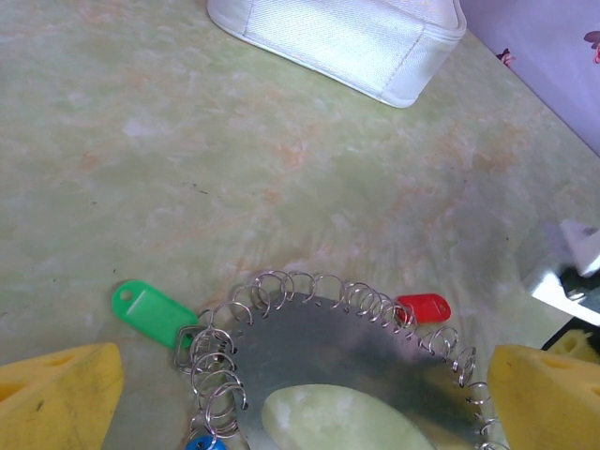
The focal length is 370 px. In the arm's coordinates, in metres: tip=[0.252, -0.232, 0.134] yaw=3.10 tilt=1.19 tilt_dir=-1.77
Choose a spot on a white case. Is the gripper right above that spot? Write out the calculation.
White case: pixel (384, 47)
Spot straight below the gripper: (217, 416)
Offset right in the image: about 0.101 m
Offset up in the image: about 0.321 m
Image right, in the arm's axes = (cos(yaw), sin(yaw)) = (cos(3.10), sin(3.10)) = (-0.999, 0.042)
Image up, in the arm's axes = (-sin(yaw), cos(yaw)) = (-0.042, -0.999)
Move = offset right * image right + offset up * image up = 0.101 * (-0.999, 0.042) + 0.321 * (-0.042, -0.999) = (-0.114, -0.316) m
Target = tip + move = (0.252, -0.232) + (-0.114, -0.316) = (0.138, -0.548) m
Length of the move = sqrt((-0.114)^2 + (-0.316)^2) = 0.336 m
Lined up (within 0.02 m)? 0.336 >= 0.02, so no
